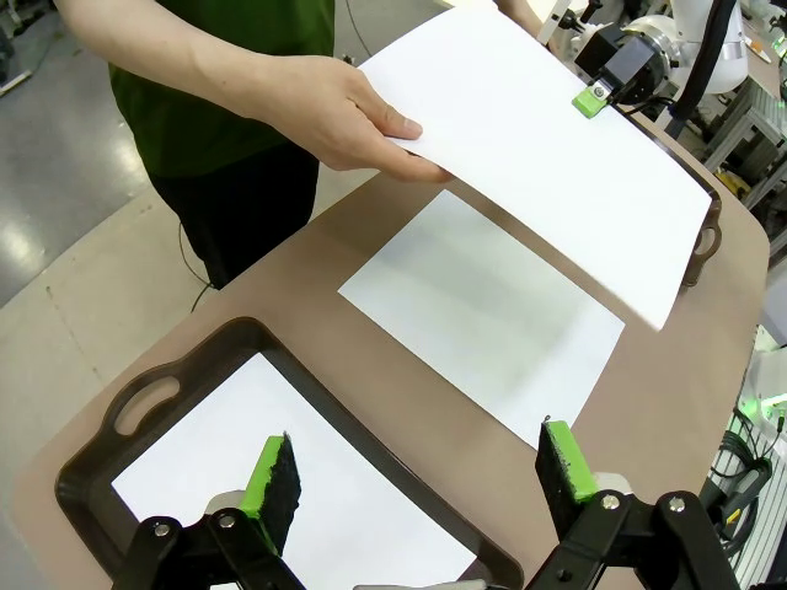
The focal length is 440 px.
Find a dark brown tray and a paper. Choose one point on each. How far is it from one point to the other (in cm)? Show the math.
Dark brown tray: pixel (89, 500), depth: about 33.5 cm
Paper: pixel (476, 306), depth: about 50.1 cm
Offset in the image plane: about 43.9 cm
Depth offset = 50.1 - 33.5 = 16.6 cm
Distance = sqrt(offset in the image plane^2 + depth offset^2) = sqrt(43.9^2 + 16.6^2) = 46.9 cm
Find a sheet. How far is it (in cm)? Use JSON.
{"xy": [357, 534], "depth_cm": 37.2}
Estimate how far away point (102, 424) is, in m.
0.35
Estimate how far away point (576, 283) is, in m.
0.54
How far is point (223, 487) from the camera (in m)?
0.37
